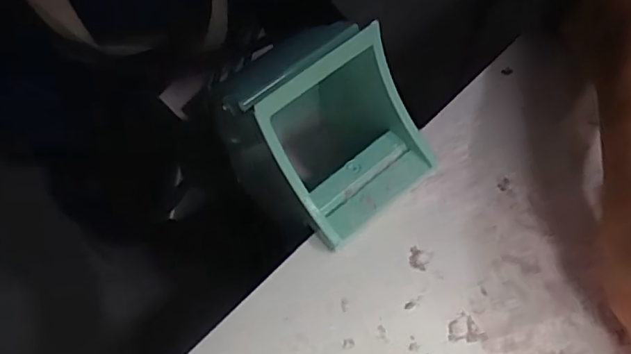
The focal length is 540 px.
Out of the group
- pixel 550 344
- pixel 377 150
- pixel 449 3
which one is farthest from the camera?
pixel 449 3

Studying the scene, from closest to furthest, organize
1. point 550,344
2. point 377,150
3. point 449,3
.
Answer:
point 550,344
point 377,150
point 449,3

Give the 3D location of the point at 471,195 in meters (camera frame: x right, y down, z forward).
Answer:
(0.086, 0.010, 0.300)

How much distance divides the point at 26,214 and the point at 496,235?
32.5 centimetres

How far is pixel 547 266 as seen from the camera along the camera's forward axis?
0.281 meters

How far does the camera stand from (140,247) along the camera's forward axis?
0.424m

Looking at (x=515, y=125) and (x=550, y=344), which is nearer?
(x=550, y=344)

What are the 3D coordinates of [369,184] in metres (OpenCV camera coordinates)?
(0.029, 0.004, 0.296)

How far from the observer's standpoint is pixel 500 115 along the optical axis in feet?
1.067

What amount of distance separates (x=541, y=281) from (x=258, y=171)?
170 millimetres

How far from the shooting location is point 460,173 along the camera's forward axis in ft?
0.999

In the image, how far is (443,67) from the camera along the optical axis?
0.378 metres

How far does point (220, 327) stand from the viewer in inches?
10.76

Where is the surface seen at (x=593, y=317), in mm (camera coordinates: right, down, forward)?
(139, 70, 272)

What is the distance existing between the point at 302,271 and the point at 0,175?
250 mm

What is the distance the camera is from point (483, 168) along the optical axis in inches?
12.07

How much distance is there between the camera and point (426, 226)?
11.50 inches

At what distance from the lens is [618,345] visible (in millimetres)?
266

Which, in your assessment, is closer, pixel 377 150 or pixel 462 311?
pixel 462 311

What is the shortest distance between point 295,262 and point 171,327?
0.167m

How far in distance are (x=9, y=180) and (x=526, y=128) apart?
1.170 feet

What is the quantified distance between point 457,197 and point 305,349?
0.379ft

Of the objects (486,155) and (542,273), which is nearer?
(542,273)
